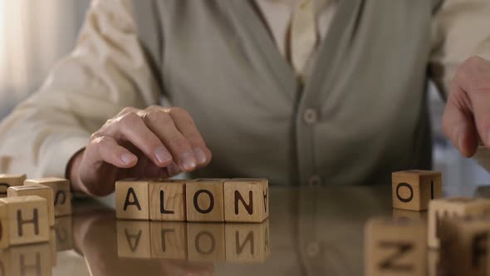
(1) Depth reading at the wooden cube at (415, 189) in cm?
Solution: I'd estimate 67.7 centimetres.
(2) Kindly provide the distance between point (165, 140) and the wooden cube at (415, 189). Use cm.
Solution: Looks like 20.9 centimetres.
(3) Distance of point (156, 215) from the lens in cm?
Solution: It's about 67.1 centimetres away.
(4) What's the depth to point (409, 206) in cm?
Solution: That's 68.2 centimetres.
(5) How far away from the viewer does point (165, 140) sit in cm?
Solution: Its depth is about 68.0 centimetres.
